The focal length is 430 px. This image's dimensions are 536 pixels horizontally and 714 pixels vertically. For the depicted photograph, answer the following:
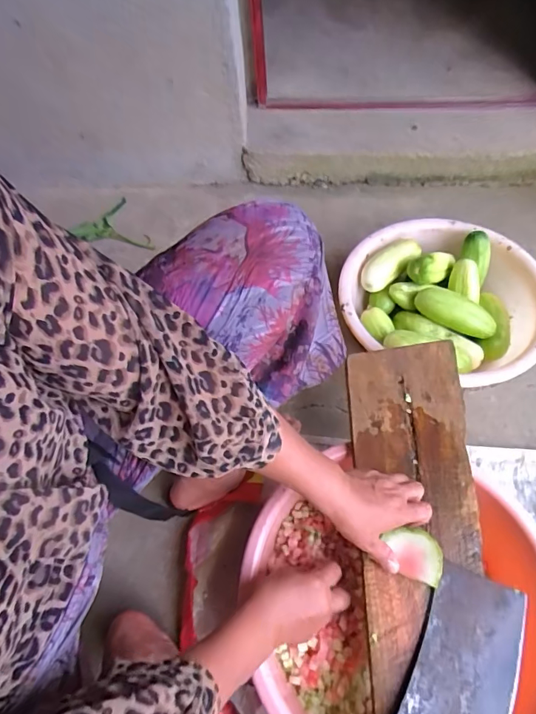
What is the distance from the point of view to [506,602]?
0.488 metres

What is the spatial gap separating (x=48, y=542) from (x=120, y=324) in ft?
0.491

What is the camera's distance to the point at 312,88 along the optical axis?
1.232m

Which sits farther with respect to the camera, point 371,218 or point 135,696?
point 371,218

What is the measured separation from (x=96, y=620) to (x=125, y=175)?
1006mm

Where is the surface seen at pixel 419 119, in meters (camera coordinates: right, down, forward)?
(0.389, -0.610, 1.107)

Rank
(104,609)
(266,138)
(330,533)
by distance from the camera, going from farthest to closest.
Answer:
1. (266,138)
2. (104,609)
3. (330,533)

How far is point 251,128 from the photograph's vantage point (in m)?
1.083

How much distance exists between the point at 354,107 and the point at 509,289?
0.669 m

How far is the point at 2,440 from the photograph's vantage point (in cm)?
23.6

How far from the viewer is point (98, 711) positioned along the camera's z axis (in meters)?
0.299

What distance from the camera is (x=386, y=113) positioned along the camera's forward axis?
1122 millimetres

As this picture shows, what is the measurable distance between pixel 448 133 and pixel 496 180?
17.3 cm

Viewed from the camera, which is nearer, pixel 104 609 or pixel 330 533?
pixel 330 533

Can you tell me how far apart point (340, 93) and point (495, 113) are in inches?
16.43

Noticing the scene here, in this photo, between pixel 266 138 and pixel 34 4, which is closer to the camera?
pixel 34 4

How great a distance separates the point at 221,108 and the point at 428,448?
0.836 m

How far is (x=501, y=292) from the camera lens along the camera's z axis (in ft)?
2.806

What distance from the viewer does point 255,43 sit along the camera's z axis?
3.209 ft

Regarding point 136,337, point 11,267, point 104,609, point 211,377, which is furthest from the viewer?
point 104,609

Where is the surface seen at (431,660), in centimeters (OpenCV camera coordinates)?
(17.7, 32.9, 46.3)

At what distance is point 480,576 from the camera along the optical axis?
19.80 inches

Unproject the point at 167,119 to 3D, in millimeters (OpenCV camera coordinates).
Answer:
(-233, -551, 1007)
